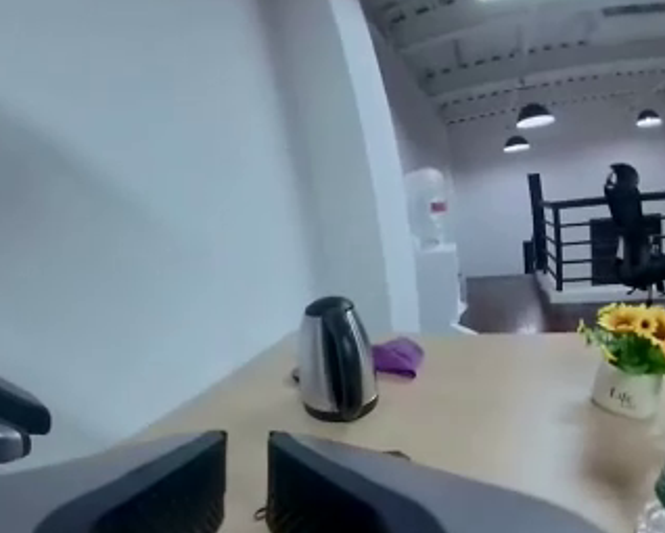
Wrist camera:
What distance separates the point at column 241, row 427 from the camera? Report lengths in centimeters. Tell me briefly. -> Depth: 56.1 centimeters.
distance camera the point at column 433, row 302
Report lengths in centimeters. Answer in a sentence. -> I'd say 188.9 centimeters.
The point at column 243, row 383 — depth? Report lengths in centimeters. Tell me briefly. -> Roughly 75.0 centimeters.
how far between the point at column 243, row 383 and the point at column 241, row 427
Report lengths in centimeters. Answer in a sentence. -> My estimate is 19.6 centimeters.
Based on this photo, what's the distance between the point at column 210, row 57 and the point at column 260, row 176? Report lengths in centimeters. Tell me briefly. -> About 42.2 centimeters apart.
